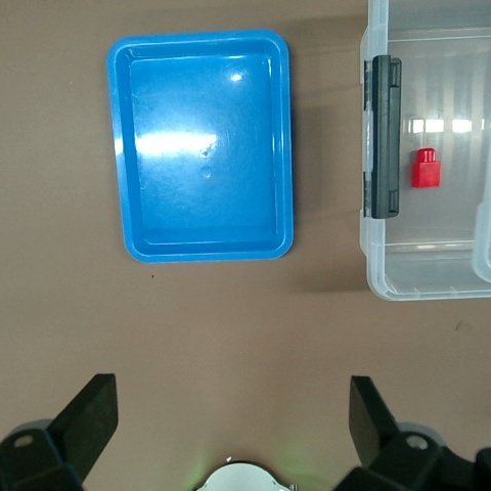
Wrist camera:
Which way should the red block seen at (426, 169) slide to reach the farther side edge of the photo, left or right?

left

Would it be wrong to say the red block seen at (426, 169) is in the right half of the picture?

no

